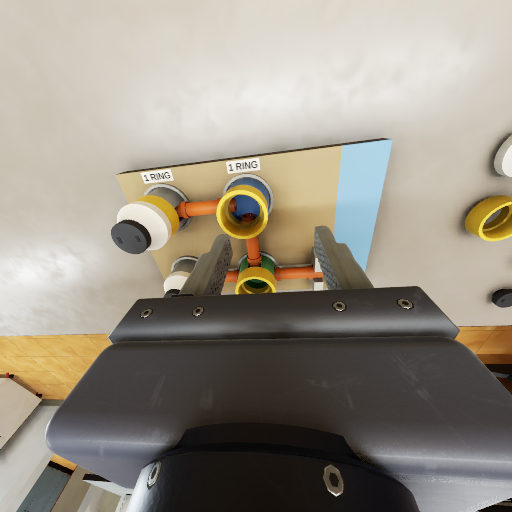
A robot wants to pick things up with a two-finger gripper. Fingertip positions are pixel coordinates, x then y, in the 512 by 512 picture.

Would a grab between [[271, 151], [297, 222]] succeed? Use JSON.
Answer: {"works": false, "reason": "misses"}

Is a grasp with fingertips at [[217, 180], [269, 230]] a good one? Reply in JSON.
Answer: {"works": true}

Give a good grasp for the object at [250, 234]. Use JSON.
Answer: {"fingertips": [[214, 191], [277, 213]]}

